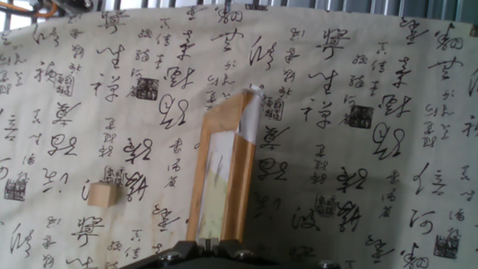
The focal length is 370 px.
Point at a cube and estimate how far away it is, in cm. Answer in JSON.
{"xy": [102, 190], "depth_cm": 51.4}
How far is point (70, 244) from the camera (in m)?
0.540
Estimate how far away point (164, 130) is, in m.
0.540
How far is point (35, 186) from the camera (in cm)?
54.5
